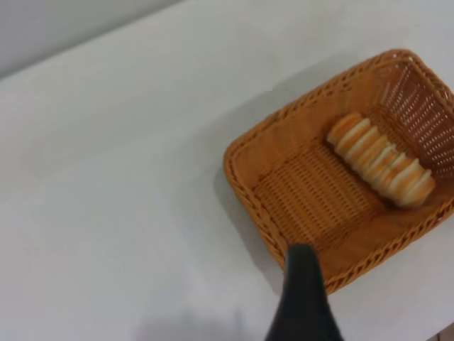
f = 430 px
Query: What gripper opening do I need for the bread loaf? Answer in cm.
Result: 5.8 cm.
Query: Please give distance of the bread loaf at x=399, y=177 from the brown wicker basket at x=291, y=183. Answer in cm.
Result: 13.5 cm.
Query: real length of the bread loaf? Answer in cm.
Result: 14.7 cm.
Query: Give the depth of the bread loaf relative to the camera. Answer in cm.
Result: 54.7 cm.
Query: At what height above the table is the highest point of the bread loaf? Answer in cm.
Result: 6.3 cm.
